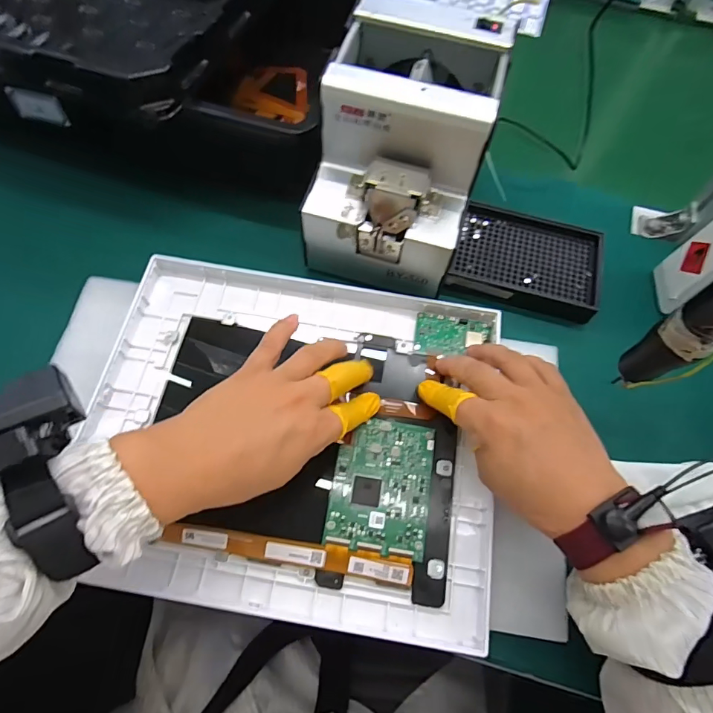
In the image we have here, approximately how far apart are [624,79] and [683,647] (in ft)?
2.562

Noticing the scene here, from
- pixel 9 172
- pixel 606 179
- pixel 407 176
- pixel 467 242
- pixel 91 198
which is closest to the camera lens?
pixel 407 176

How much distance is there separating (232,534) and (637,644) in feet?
0.789

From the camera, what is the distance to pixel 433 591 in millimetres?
296

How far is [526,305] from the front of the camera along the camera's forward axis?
40.0 cm

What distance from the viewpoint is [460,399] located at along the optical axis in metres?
0.303

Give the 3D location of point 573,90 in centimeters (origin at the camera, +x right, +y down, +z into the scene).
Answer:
(35.2, -43.1, 72.8)

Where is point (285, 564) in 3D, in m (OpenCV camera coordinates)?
(-0.050, 0.145, 0.303)

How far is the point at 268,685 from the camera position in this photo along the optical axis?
1.298 feet

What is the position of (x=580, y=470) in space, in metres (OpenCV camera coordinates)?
(0.132, 0.068, 0.258)

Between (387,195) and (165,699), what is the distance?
19.71 inches

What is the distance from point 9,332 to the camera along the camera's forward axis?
54.2 centimetres

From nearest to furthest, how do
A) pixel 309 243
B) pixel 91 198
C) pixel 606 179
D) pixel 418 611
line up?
pixel 418 611
pixel 309 243
pixel 91 198
pixel 606 179

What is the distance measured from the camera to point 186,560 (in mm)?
301

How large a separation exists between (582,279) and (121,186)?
0.572 m

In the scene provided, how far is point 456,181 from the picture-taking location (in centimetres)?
34.9

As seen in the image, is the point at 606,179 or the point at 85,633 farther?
the point at 606,179

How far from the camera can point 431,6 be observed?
34.7cm

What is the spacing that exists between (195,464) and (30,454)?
0.074m

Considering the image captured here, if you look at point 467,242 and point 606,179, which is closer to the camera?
point 467,242

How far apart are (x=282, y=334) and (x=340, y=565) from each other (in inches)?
6.49

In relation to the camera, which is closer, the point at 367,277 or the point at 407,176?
the point at 407,176

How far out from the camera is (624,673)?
0.254 metres
